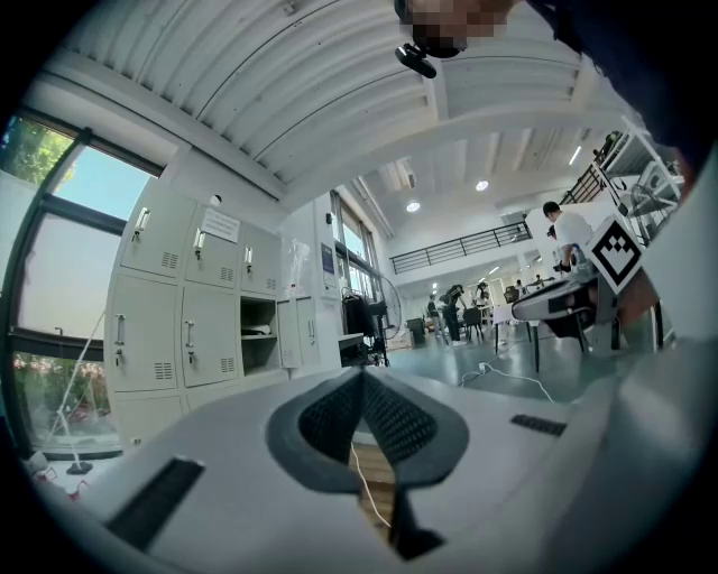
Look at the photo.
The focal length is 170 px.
Q: Work out how far the open locker located at (255,331) is from the camera's viewpoint. (Unit: m) Just the number.
A: 0.95
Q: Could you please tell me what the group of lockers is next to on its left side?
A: The lockers are next to a large window with a dark frame.
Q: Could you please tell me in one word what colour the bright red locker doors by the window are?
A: White, not red.
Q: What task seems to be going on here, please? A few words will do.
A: Unclear; perhaps handling a gripper near lockers.
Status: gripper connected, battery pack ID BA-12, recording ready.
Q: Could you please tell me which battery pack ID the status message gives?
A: The battery pack ID is BA-12.
